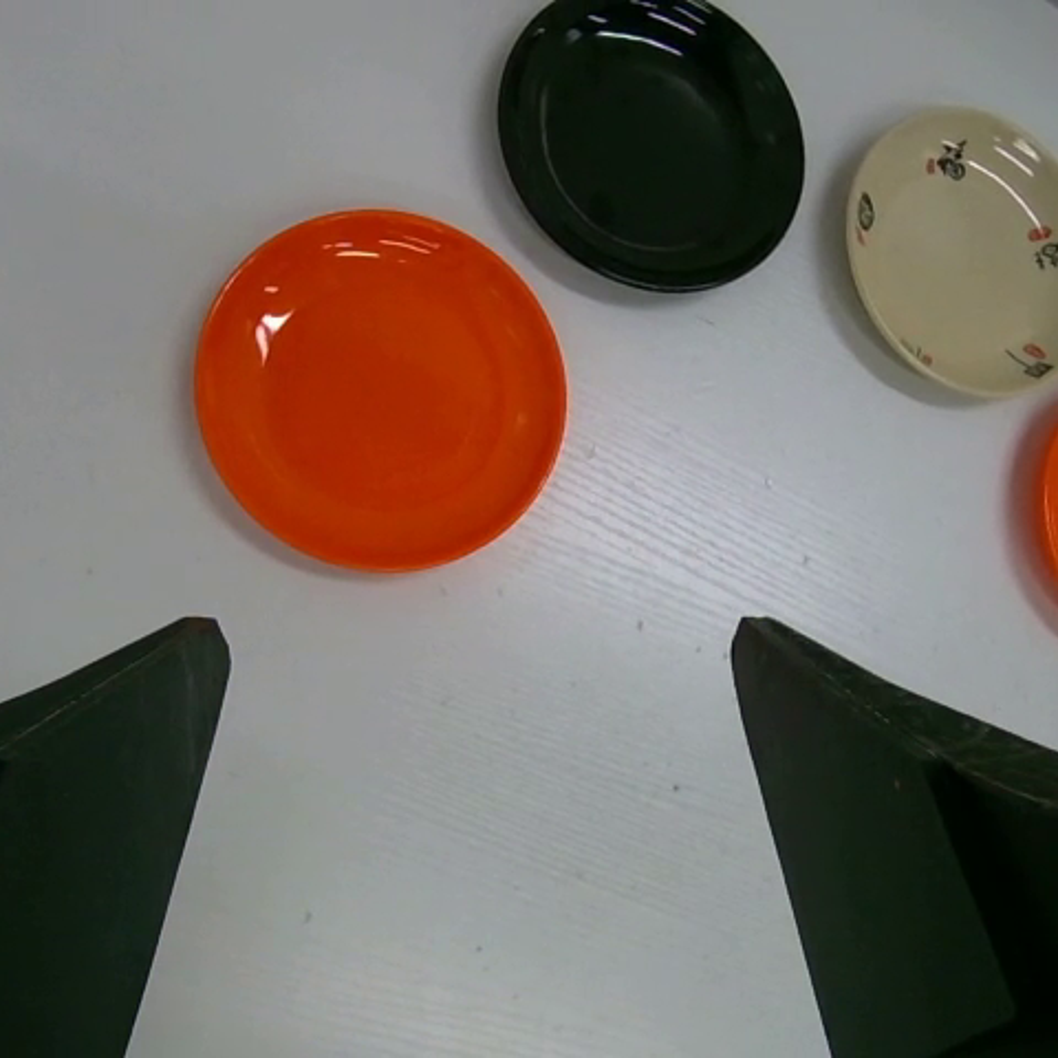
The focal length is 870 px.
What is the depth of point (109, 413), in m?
0.34
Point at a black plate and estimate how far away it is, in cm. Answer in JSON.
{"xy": [646, 115], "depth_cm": 40.1}
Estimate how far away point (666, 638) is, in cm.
38.4
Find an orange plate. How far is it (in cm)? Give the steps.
Location: (382, 380)
Edges: (197, 391), (565, 391)
Size in pixels = 565 - 197 = 368 px
Real size ~ 15.0 cm
Depth = focal length * real size / size in pixels = 870 * 15.0 / 368 = 35.5 cm
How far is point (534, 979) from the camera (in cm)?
35.5
